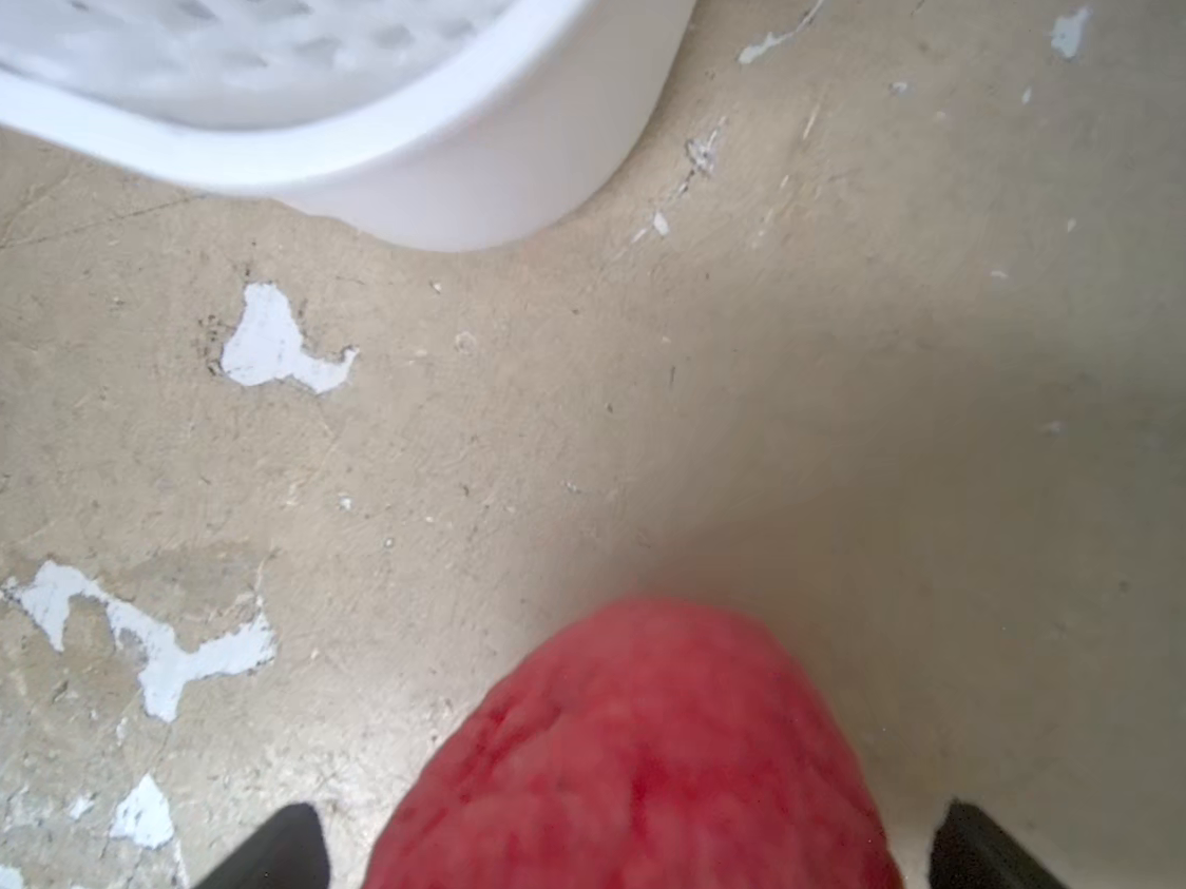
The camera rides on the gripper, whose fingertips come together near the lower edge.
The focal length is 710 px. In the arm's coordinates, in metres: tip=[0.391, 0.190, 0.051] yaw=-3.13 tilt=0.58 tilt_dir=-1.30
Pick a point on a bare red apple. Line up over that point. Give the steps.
Bare red apple: pixel (635, 886)
Going straight down, the gripper lands at: (628, 848)
Error right in the picture: about 0.005 m
Error up in the picture: about 0.008 m, after correcting for the viewing angle (in raw pixels, the point is below the landing spot)
Picture right, in the arm's axes = (cos(yaw), sin(yaw)) = (cos(-3.13), sin(-3.13)) = (-1.000, -0.012)
Picture up, in the arm's axes = (-sin(yaw), cos(yaw)) = (0.012, -1.000)
Move = error right * picture right + error up * picture up = 0.005 * (-1.000, -0.012) + 0.008 * (0.012, -1.000) = (-0.005, -0.008) m
Target = tip + move = (0.391, 0.190) + (-0.005, -0.008) = (0.386, 0.182) m
Length of the move = sqrt((-0.005)^2 + (-0.008)^2) = 0.009 m
Lined up before the move (within 0.02 m)? 0.009 < 0.02, so yes
